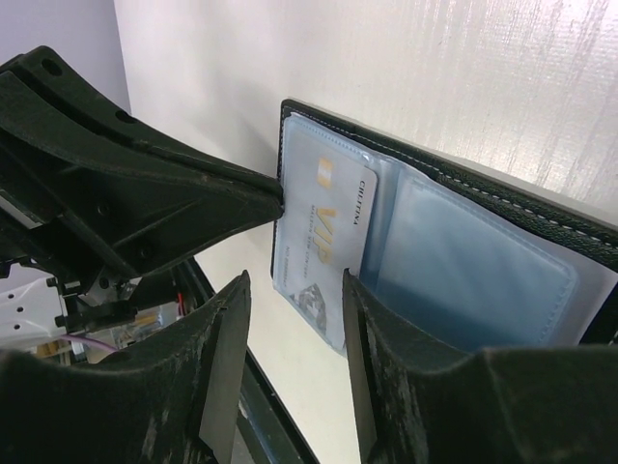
Question: Given the spot at 261,25 and the spot at 386,54, return the one closer to the camera.
Answer: spot at 386,54

Question: Pick the nearer of the spot at 293,203 and the spot at 166,74.
Answer: spot at 293,203

Question: Tell me which of the spot at 41,175 and the spot at 484,233 is more distant from the lens.
Answer: spot at 41,175

Question: How far does the camera sit from the spot at 286,19? Report lengths in centimeters. A rough figure will do. Digits only.
Answer: 17

